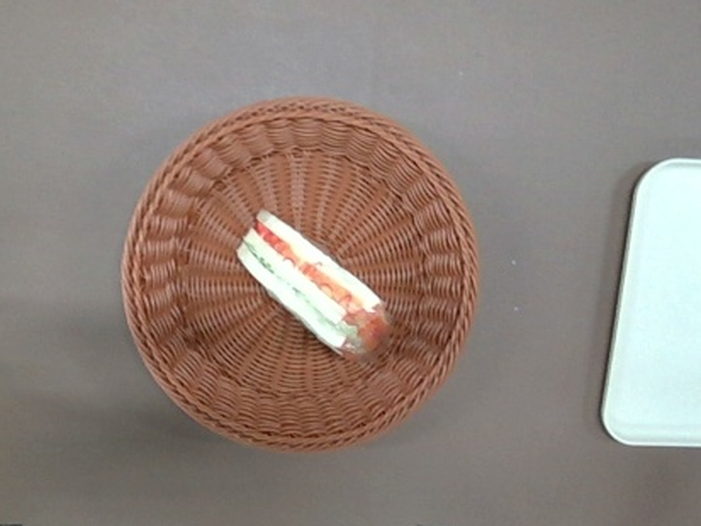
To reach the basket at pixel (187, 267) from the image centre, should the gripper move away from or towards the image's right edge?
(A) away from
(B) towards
(A) away from
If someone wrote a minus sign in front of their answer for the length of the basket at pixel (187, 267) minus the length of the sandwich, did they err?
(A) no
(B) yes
(B) yes
